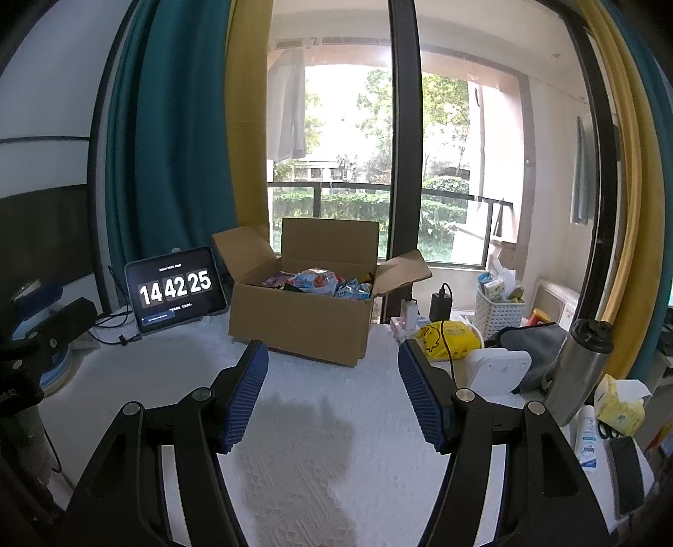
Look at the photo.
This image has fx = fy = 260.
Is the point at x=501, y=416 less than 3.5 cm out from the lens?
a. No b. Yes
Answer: a
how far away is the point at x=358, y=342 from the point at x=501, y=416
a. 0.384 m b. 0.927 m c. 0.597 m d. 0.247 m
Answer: a
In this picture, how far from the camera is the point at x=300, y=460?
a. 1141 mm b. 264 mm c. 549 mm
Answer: b
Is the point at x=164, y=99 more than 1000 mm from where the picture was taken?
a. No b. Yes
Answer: a
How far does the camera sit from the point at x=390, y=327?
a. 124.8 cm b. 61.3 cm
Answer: b
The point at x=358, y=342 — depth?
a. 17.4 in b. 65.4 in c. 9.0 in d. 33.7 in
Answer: a
